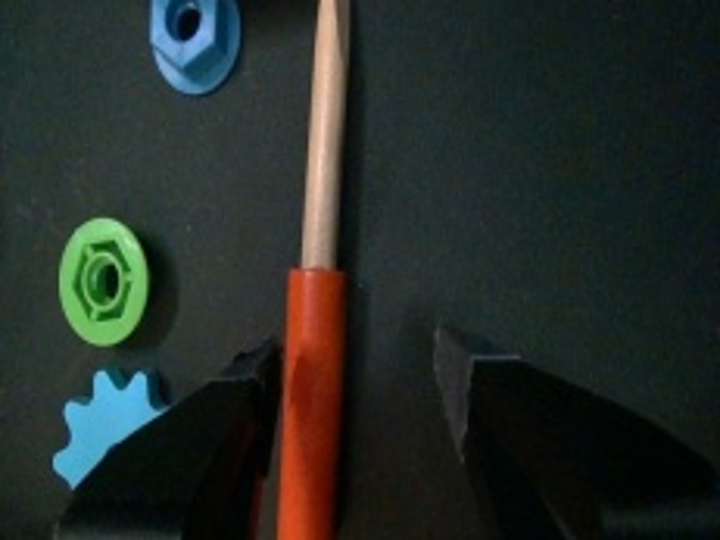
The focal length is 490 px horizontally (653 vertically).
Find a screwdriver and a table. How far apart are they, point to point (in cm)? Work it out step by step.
Screwdriver: pixel (310, 307), depth ≈ 14.5 cm
Table: pixel (543, 120), depth ≈ 14.9 cm
Difference in the image plane ≈ 8.3 cm
Depth difference = 14.9 − 14.5 = 0.4 cm
Distance = √(difference in the image plane² + depth difference²) = √(8.3² + 0.4²) = 8.3 cm
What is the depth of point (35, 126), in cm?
18.0
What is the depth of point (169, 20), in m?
0.159
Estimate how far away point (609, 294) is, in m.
0.146
